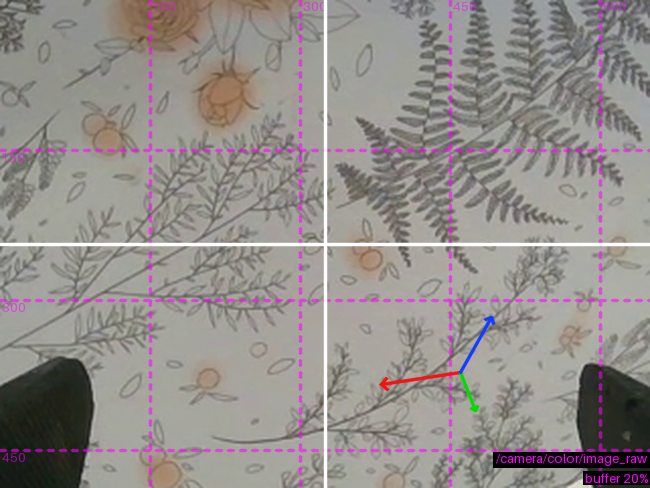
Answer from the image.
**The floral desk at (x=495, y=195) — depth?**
32 centimeters

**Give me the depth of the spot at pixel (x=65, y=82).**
29 centimeters

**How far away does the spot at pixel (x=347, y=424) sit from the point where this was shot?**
32 centimeters

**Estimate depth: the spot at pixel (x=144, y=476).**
31 centimeters

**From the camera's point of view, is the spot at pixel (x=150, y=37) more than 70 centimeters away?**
nope

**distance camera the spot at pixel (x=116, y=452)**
31 centimeters

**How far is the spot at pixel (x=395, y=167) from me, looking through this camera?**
31 centimeters

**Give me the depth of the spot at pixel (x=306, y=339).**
31 centimeters

